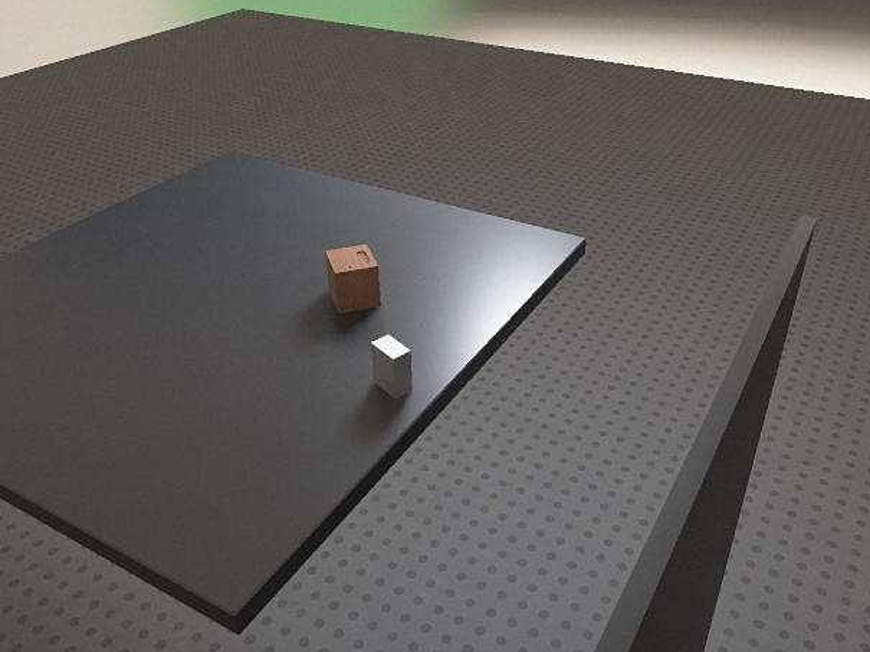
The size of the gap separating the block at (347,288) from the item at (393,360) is 152 mm.
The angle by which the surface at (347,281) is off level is 90 deg.
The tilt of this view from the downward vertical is 56 deg.
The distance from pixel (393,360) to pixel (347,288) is 201 mm.
